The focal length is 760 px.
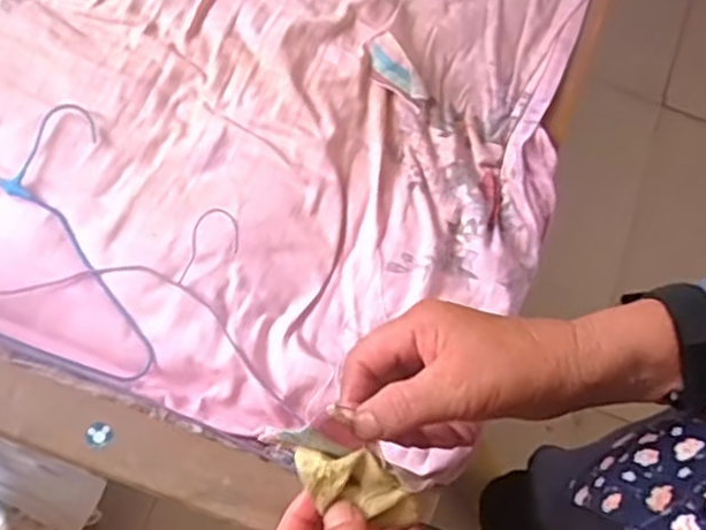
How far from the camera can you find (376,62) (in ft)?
2.878

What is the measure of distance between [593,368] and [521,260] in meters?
0.474

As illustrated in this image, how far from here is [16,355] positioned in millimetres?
753

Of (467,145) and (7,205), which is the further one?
(467,145)

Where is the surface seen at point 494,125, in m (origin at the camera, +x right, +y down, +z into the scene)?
(0.168, -0.166, 0.905)

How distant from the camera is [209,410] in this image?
760 mm

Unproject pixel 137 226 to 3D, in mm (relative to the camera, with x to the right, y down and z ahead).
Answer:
(-226, -41, 797)

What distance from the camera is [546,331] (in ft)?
1.236

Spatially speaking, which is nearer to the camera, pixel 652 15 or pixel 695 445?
pixel 695 445

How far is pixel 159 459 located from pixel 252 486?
0.235ft

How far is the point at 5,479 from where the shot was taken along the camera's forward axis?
0.883m

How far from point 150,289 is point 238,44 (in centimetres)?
30.5

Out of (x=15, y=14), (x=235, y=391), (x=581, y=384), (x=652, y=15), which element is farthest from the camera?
(x=652, y=15)

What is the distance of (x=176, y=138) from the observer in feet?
2.728

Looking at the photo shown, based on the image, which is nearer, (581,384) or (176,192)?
(581,384)

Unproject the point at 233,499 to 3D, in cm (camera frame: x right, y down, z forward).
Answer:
(-8.7, 17.1, 55.4)

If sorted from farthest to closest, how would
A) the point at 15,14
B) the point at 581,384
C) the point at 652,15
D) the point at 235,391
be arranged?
1. the point at 652,15
2. the point at 15,14
3. the point at 235,391
4. the point at 581,384

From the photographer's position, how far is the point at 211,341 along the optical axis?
75.1 cm

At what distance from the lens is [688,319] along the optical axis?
14.49 inches

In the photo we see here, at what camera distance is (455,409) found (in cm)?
35.9

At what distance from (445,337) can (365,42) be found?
59.3cm

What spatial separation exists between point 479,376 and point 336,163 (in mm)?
507

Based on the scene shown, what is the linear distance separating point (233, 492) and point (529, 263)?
1.426ft
